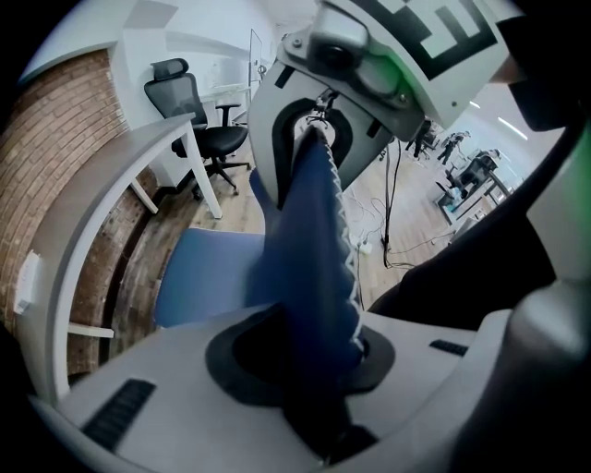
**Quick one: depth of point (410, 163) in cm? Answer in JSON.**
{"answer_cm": 216.3}

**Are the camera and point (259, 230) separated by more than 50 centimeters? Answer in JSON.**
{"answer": true}

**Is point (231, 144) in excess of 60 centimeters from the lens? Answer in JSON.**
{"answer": true}

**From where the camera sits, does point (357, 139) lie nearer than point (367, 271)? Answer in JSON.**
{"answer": true}

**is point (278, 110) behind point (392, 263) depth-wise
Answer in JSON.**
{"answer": false}

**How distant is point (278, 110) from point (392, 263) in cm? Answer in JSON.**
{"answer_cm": 123.2}

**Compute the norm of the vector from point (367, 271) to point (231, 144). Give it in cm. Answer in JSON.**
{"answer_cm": 133.5}

